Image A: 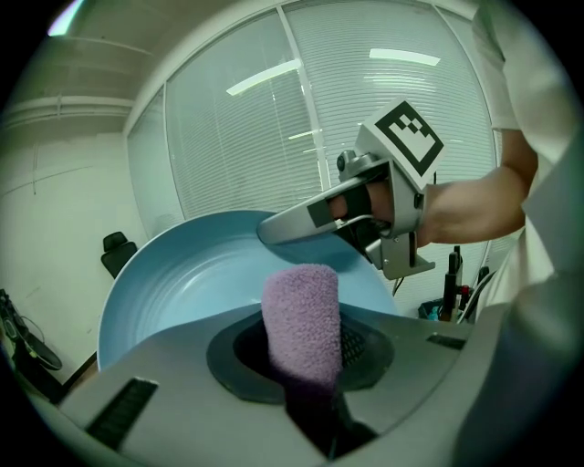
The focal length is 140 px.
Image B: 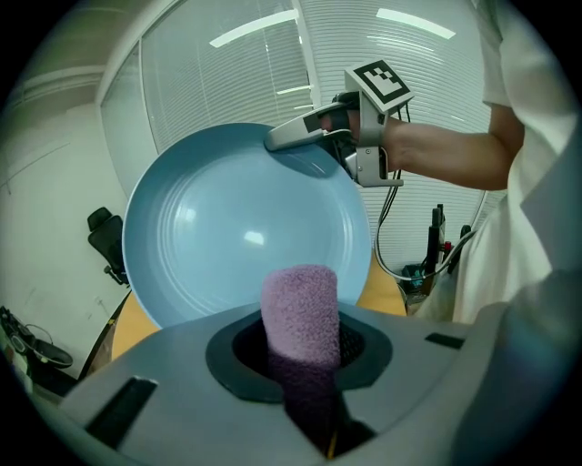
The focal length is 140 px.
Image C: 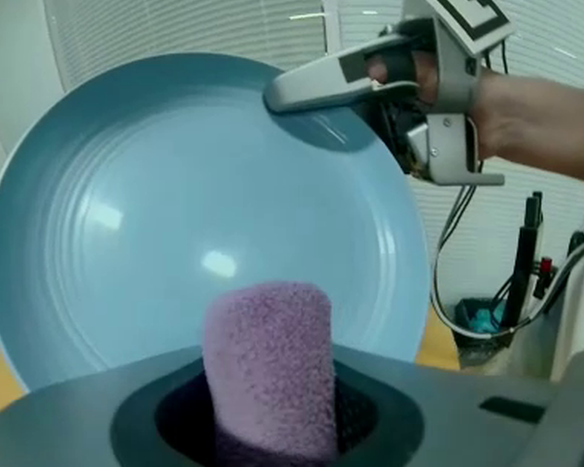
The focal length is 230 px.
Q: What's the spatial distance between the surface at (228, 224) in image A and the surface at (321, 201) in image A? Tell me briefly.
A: Around 9.4 cm.
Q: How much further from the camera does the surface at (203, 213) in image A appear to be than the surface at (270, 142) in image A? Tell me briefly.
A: About 26.2 cm further away.
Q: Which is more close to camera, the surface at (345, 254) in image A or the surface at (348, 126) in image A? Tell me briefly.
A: Looks like the surface at (345, 254) in image A.
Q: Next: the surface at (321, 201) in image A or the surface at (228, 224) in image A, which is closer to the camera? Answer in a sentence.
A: That's the surface at (321, 201) in image A.
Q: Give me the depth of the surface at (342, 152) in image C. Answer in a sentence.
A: The depth is 17.3 cm.
